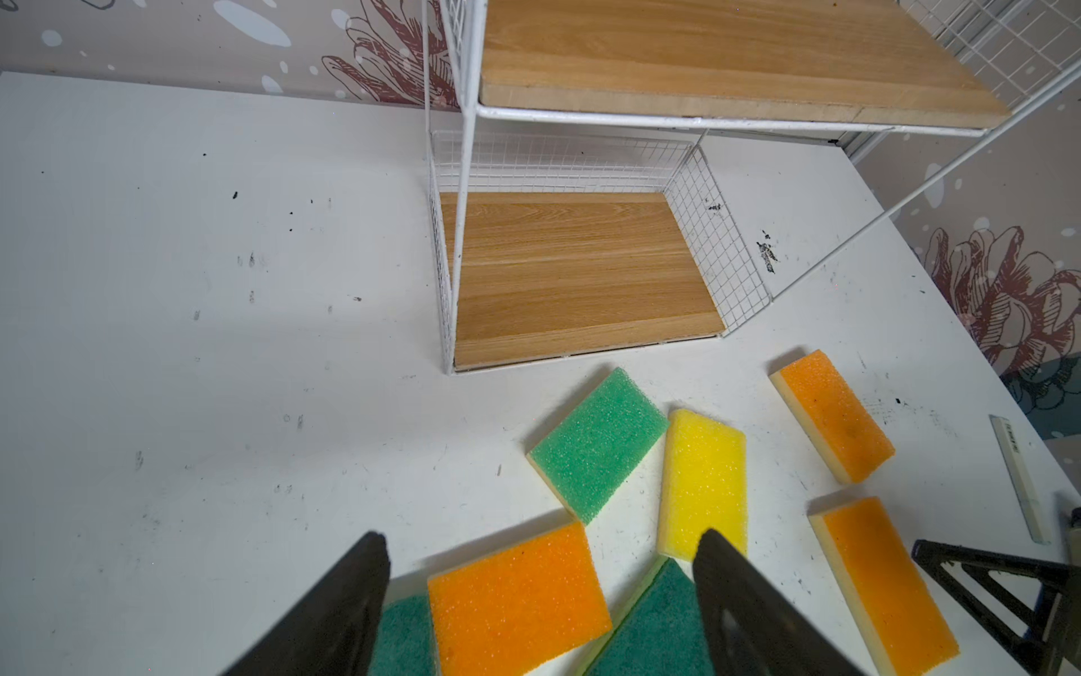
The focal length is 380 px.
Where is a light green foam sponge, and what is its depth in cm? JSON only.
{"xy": [598, 444], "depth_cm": 32.1}
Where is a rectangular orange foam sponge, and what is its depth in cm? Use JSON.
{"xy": [519, 606], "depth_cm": 26.0}
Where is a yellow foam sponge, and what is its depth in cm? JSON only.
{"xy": [704, 494], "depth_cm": 32.3}
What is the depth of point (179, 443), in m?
0.274
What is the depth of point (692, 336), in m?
0.406
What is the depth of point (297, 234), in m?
0.367
